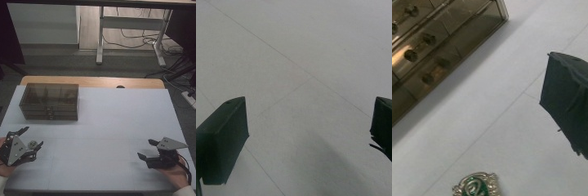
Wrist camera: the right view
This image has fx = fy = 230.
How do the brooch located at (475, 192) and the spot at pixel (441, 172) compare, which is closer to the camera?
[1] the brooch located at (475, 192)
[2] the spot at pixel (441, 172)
1
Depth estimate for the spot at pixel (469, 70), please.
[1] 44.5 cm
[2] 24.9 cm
2
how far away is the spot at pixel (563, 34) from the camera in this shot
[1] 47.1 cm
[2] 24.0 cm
2
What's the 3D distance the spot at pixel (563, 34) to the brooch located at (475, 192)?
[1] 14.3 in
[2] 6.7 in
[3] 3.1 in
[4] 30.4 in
2
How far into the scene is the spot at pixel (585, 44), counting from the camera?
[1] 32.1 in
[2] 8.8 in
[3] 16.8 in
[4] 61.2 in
2
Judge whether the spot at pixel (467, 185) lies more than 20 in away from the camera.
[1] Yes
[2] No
2
